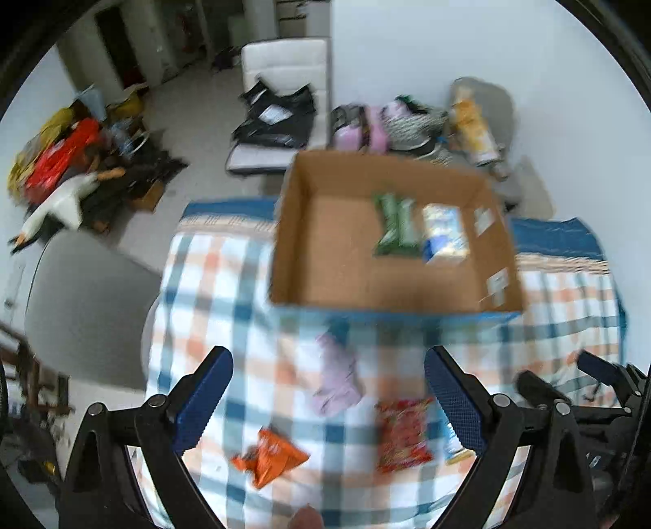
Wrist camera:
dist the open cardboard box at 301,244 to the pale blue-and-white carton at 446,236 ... 0.231 m
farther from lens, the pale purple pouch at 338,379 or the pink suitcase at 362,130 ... the pink suitcase
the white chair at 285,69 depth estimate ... 0.805 m
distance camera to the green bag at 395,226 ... 0.367 m
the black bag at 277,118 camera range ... 0.902 m
